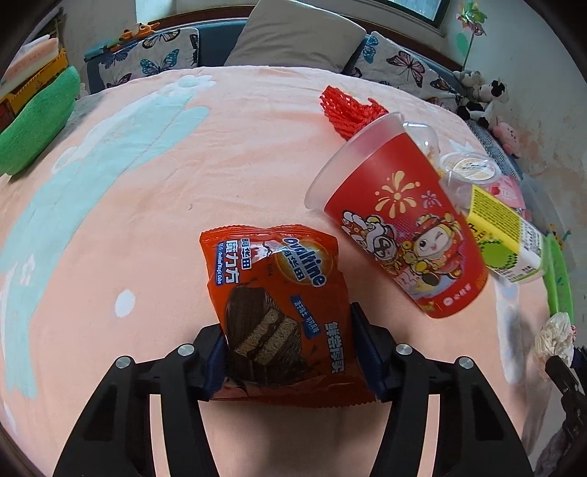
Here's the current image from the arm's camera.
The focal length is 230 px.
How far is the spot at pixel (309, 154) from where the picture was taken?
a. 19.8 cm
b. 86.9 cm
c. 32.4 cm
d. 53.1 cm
a. 19.8 cm
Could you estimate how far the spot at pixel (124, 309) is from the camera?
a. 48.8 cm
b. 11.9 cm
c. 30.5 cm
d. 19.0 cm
b. 11.9 cm
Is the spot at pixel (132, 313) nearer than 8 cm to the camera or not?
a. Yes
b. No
b. No
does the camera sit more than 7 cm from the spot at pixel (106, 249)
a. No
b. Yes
b. Yes
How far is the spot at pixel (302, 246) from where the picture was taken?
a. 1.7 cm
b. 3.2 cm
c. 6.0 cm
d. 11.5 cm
d. 11.5 cm
